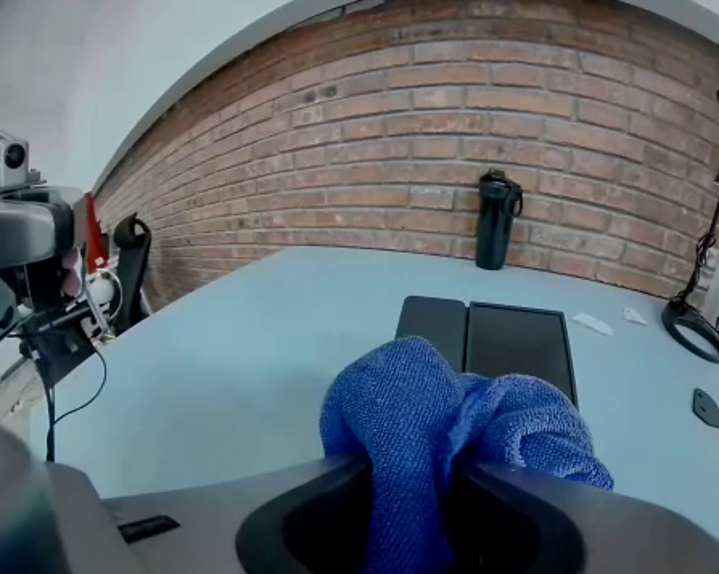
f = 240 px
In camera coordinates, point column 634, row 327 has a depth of 0.246 meters.
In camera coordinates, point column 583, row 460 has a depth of 0.058 meters.
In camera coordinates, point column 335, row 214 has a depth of 0.743 meters.
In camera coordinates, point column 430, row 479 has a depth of 0.067 meters.
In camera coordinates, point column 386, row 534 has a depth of 0.064 meters.
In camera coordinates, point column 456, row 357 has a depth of 0.136 meters.
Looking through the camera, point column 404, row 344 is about 0.103 meters away.
